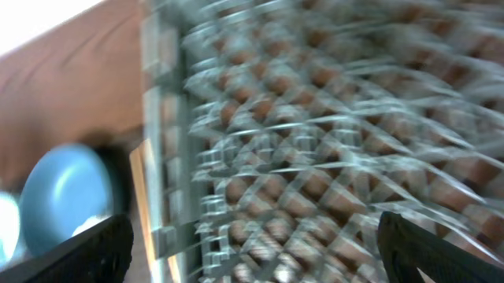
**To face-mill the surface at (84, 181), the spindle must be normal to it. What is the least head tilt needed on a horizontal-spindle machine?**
87 deg

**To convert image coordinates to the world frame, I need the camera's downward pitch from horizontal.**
70 deg

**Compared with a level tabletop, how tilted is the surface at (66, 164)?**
58 deg

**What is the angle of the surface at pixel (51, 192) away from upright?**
31 deg

